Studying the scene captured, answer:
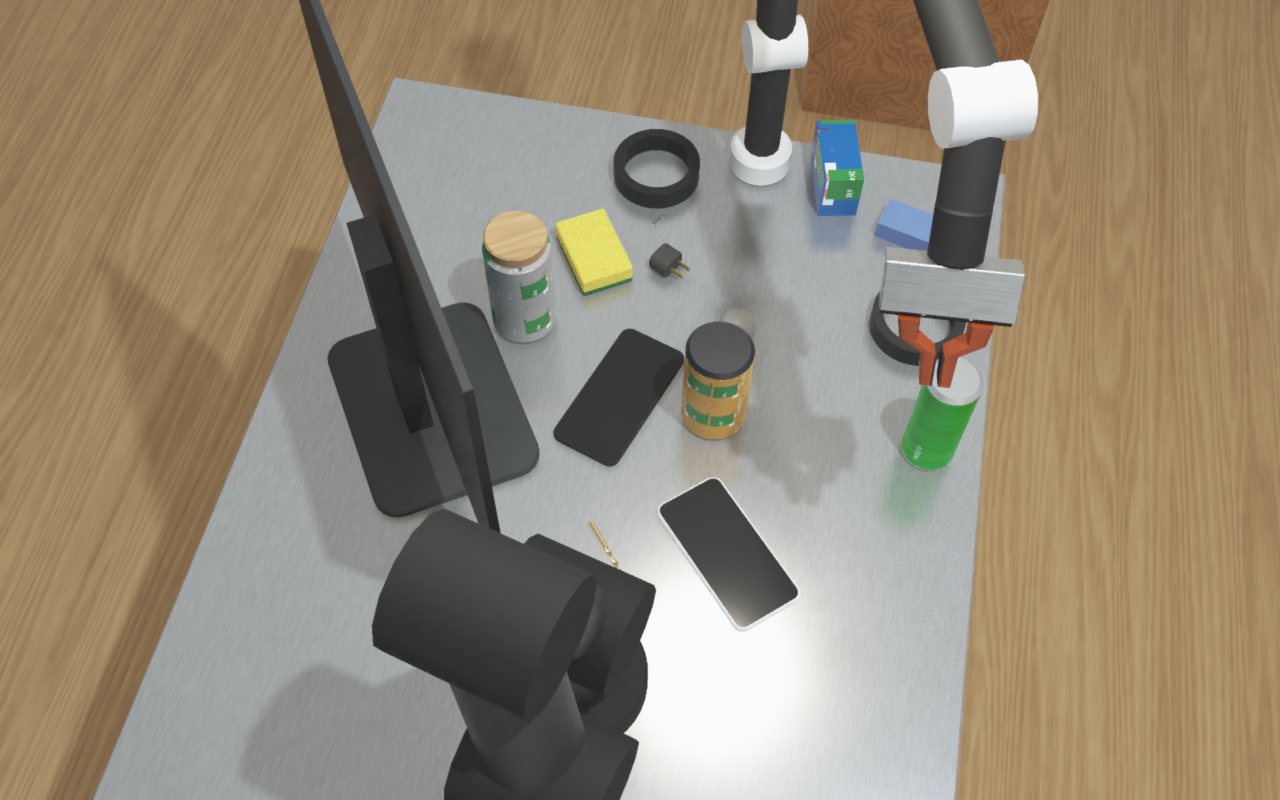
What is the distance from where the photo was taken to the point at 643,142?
4.957 feet

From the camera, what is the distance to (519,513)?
1.28 metres

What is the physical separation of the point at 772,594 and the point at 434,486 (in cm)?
34.4

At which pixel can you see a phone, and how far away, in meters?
(619, 397), 1.342 meters

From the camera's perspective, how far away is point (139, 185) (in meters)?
2.70

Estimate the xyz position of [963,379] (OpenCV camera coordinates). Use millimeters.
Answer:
(297, -19, 1208)

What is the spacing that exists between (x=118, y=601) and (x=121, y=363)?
488mm

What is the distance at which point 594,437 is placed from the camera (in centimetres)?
131.8

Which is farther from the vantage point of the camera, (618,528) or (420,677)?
(618,528)

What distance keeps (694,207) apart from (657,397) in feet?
0.85

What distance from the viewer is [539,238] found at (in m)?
1.27

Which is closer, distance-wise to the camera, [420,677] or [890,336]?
[420,677]

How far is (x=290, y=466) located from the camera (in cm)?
130.7

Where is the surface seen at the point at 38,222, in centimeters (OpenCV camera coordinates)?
(-121.1, -35.7, 264.6)

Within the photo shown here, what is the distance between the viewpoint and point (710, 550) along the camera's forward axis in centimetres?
125.5

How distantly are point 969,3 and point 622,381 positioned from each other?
57.3cm

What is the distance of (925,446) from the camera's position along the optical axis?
127.2cm

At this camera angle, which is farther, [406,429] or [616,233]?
[616,233]
